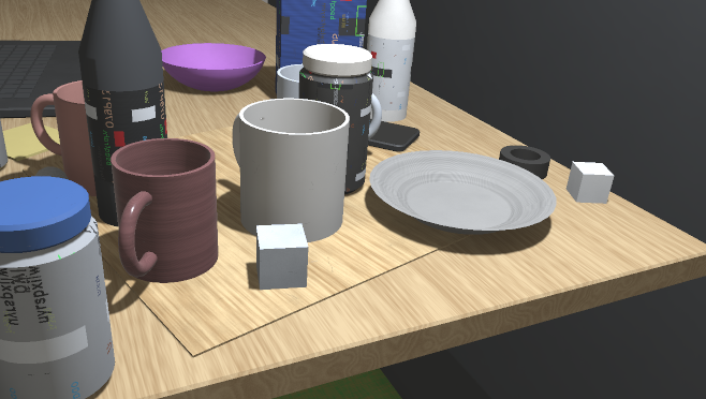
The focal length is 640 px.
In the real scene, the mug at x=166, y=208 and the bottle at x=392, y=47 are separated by 419 mm, point to point.
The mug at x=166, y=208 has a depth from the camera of 427 mm.
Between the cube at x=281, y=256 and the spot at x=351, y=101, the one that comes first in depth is the cube at x=281, y=256.
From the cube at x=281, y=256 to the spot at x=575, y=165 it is 336 mm.
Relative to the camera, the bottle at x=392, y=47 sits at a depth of 760 mm.
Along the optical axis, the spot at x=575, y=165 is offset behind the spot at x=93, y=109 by 152 mm.
